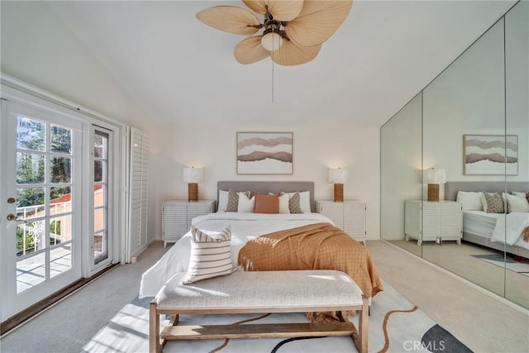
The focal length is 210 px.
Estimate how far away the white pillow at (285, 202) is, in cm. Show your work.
Edge pixels: (284, 193), (284, 213)
Physical span ≈ 35.1 cm
Span in pixels = 213 − 193 = 20 px
Distance from the camera = focal length × physical span ÷ span in pixels = 210 × 35.1 ÷ 20 = 368.6 cm
